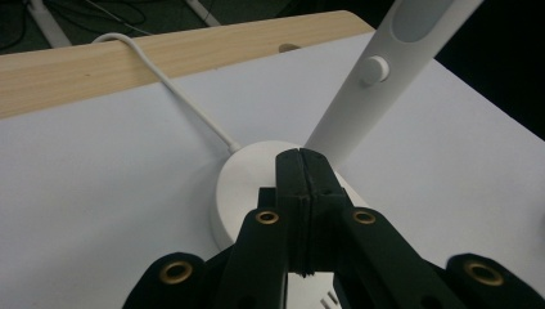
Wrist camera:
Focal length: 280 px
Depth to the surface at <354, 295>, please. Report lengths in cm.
The surface at <354, 295> sits about 6.6 cm away.
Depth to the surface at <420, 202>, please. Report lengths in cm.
27.0 cm.
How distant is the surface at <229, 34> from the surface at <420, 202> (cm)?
approx 30.8 cm
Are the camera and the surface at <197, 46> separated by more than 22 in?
no
